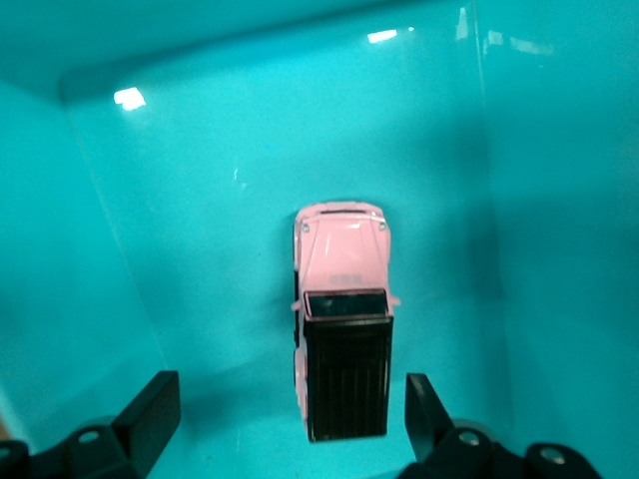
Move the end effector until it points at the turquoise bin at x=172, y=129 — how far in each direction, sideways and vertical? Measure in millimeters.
left: 68; up: 113
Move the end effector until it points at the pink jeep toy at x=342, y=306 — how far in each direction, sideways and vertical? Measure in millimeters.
right: 22; up: 23
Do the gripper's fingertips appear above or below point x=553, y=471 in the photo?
above
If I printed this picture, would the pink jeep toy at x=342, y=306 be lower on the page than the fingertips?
no
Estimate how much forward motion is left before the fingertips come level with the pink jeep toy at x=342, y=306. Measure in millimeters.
33
